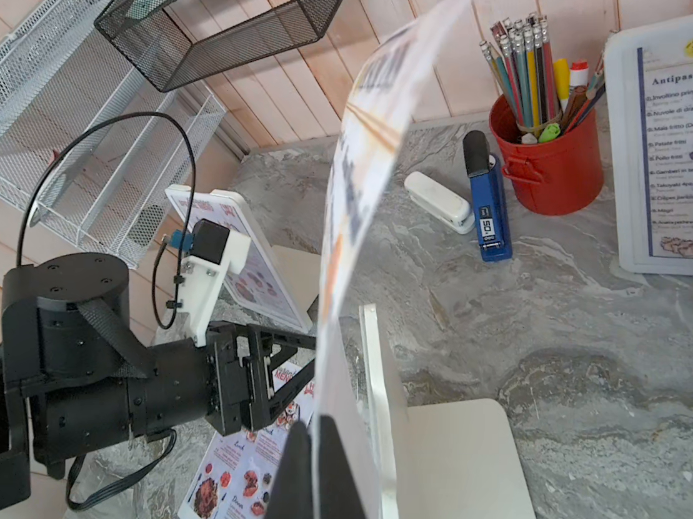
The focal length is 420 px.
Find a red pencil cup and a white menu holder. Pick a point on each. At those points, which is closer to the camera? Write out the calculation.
Red pencil cup: at (553, 171), depth ≈ 43.1 cm
White menu holder: at (458, 514), depth ≈ 37.9 cm
Comparison: 37.9 < 43.1
Closer: white menu holder
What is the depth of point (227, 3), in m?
0.685
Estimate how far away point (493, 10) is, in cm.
53.9
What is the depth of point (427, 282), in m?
0.526
